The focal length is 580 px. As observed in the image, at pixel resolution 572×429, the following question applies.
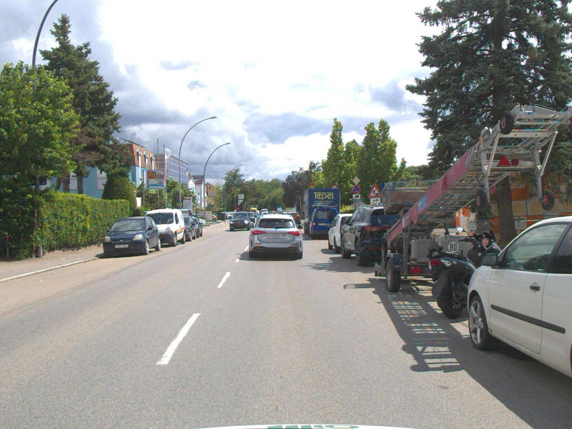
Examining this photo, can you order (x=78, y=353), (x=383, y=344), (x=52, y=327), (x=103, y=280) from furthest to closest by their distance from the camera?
(x=103, y=280) > (x=52, y=327) > (x=383, y=344) > (x=78, y=353)

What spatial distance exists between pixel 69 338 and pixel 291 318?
3.05m

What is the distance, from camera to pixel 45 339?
7.15 meters

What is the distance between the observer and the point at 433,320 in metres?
8.27

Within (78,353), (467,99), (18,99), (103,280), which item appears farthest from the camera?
(18,99)

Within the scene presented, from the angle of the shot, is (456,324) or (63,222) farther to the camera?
(63,222)

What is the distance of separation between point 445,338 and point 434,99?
1311 centimetres

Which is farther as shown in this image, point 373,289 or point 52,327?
point 373,289

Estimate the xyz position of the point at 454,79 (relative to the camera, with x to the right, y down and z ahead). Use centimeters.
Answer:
(548, -419, 1881)

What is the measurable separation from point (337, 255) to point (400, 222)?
8.29 m

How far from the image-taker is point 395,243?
13.7m

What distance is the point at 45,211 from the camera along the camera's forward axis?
20886 mm

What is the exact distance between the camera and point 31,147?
19448mm

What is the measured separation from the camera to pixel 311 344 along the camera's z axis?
6.83 meters

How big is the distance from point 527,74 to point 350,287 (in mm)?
9755

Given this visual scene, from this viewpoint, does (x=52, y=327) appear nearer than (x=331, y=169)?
Yes

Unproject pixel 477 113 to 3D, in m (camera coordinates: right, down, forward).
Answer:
(7.26, -3.64, 21.84)

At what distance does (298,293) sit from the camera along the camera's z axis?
11150 millimetres

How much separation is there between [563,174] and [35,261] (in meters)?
17.1

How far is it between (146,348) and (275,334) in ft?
5.29

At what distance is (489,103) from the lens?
19.7m

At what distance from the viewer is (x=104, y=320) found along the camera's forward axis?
8254 millimetres

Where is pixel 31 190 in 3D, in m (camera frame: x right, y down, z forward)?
(-8.87, -0.81, 20.06)
